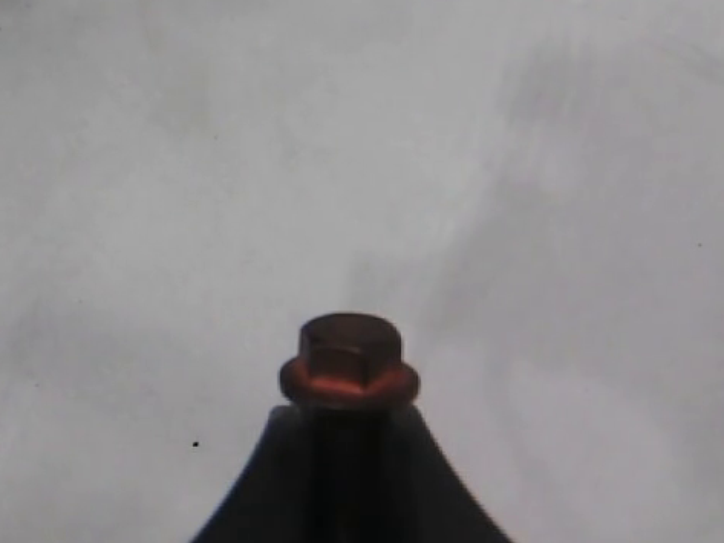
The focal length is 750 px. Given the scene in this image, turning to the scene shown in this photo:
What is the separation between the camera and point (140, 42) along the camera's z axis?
30.2 centimetres

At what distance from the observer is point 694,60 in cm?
33.8

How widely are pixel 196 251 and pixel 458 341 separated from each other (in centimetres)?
11.5

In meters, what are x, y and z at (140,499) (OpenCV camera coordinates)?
(-0.087, 0.089, 0.301)

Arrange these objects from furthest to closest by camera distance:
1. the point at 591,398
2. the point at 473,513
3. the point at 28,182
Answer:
1. the point at 591,398
2. the point at 28,182
3. the point at 473,513

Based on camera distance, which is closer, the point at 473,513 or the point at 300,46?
the point at 473,513

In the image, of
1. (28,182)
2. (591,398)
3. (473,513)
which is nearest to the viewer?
(473,513)

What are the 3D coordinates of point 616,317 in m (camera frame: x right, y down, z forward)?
(0.110, 0.020, 0.331)

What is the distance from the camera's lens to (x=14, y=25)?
0.967ft

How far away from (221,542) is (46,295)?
0.794ft

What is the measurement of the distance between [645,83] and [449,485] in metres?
0.288

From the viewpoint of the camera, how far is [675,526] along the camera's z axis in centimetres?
33.4

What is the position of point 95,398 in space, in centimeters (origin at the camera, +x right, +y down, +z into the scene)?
(-10.5, 5.0, 29.8)

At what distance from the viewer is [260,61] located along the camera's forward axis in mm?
309

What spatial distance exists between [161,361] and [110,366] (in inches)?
0.77

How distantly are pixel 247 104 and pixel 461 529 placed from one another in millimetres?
251

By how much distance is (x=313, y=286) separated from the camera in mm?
312

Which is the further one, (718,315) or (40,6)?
(718,315)

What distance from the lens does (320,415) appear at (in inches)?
3.90

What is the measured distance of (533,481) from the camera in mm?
325

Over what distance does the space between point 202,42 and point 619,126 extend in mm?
184

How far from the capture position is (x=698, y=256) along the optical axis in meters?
0.337

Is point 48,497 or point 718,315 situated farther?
point 718,315
